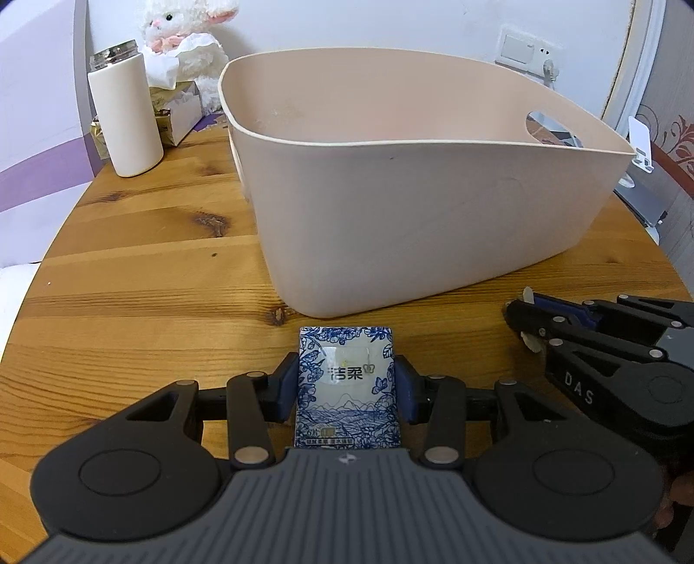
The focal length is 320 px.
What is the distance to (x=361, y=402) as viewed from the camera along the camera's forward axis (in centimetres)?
13.0

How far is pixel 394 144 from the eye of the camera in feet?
0.31

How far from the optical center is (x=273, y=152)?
96mm

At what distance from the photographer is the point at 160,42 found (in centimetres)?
30.6

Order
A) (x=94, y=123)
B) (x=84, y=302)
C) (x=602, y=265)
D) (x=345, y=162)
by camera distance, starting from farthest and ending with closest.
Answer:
(x=94, y=123), (x=602, y=265), (x=84, y=302), (x=345, y=162)

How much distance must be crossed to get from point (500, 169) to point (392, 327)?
10.9cm

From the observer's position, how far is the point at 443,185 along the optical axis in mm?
116

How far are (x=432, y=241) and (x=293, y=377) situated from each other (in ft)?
0.28

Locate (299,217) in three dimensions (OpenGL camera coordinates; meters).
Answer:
(-0.018, 0.023, -0.118)

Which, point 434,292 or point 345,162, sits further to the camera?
point 434,292

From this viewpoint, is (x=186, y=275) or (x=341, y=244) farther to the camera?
(x=186, y=275)

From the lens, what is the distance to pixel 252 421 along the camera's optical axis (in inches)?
2.88

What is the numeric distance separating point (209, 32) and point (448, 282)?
19.17 inches

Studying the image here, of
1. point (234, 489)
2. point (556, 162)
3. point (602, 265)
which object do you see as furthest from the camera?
point (602, 265)

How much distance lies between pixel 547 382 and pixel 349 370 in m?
0.13

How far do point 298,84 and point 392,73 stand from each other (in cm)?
9.1

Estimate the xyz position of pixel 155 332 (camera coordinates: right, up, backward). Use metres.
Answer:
(-0.120, -0.033, -0.176)

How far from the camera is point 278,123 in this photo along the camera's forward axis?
0.843ft

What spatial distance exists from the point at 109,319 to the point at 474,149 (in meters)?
0.23

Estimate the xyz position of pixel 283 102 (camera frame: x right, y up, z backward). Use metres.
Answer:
(-0.055, 0.153, -0.244)

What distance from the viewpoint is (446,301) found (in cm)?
20.2

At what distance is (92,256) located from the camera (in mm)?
213
